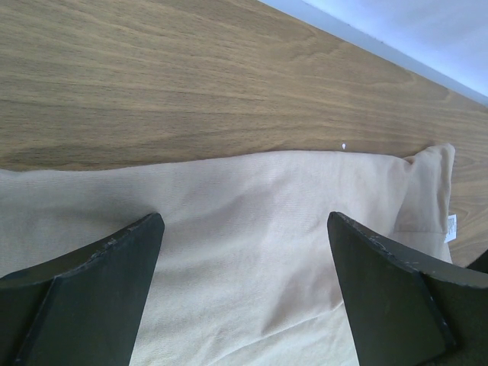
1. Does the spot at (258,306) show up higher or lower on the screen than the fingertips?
Lower
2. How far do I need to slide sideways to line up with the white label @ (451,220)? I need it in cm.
Right: 25 cm
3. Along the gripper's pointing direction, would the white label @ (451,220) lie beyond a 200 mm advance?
No
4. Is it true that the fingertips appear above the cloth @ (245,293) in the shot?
Yes
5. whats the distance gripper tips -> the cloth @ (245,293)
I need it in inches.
2 in
